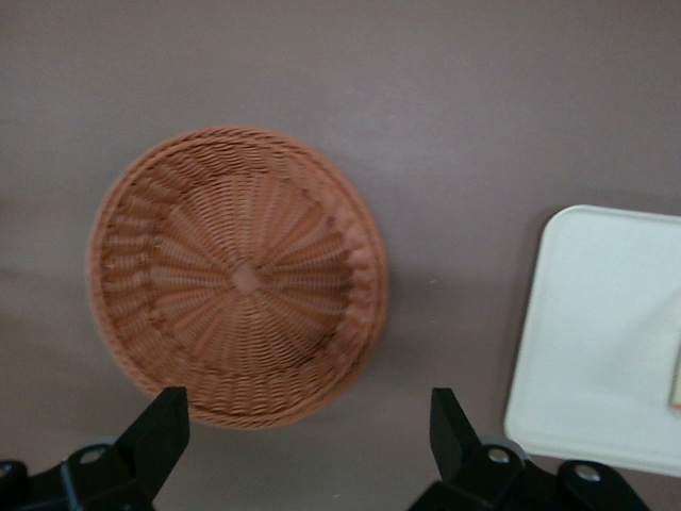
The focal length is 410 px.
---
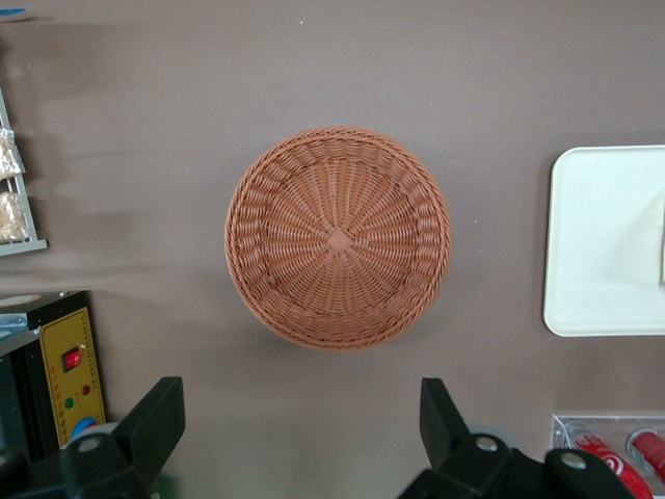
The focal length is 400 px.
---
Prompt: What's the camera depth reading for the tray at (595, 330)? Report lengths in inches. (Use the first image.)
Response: approx. 16.7 inches

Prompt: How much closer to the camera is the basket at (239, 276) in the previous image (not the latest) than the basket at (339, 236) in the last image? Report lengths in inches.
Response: 5.2 inches

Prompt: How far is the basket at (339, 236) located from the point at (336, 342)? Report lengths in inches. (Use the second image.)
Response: approx. 5.8 inches

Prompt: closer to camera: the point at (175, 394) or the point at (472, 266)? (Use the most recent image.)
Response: the point at (175, 394)

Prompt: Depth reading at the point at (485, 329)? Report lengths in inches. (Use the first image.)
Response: approx. 17.2 inches

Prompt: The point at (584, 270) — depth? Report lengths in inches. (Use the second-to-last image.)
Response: approx. 16.4 inches

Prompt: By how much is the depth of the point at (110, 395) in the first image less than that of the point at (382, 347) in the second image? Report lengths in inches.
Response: 4.8 inches

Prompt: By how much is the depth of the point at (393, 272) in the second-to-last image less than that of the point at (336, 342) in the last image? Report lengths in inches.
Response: 4.4 inches

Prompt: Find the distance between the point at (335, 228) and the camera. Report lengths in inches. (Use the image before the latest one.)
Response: approx. 16.5 inches

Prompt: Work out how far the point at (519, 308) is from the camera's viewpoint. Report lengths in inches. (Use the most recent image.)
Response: approx. 23.1 inches

